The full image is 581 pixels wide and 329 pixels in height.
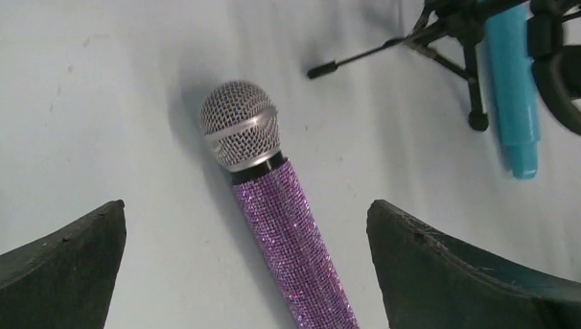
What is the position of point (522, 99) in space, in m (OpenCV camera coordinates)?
(0.221, -0.063, 0.416)

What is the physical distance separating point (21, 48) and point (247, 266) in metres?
0.194

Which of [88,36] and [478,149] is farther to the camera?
[478,149]

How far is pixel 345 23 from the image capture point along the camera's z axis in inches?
13.62

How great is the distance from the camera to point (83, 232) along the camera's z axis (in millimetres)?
107

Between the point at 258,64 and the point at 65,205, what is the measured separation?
16.1 cm

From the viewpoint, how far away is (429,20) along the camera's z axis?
0.366 m

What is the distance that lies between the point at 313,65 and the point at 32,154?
0.680 feet

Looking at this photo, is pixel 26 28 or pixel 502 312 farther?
pixel 26 28

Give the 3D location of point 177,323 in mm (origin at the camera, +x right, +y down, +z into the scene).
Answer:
(-71, 99, 253)

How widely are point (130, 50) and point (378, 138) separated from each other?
0.207m

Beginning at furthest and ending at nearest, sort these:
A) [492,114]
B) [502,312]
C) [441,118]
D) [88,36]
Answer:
1. [492,114]
2. [441,118]
3. [88,36]
4. [502,312]

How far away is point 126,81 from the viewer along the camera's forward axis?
249mm

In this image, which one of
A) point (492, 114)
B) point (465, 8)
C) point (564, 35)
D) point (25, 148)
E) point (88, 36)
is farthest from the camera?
point (492, 114)

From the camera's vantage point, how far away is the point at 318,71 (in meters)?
0.315

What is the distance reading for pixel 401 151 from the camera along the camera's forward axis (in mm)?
365

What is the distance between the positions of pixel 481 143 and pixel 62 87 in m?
0.373

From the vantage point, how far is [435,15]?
362mm

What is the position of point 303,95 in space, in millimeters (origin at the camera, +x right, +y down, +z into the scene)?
(9, -53, 317)

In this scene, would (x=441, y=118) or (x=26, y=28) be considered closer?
(x=26, y=28)

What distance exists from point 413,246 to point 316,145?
0.212 metres

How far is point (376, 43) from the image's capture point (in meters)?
0.362

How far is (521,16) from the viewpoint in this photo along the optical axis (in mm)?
420
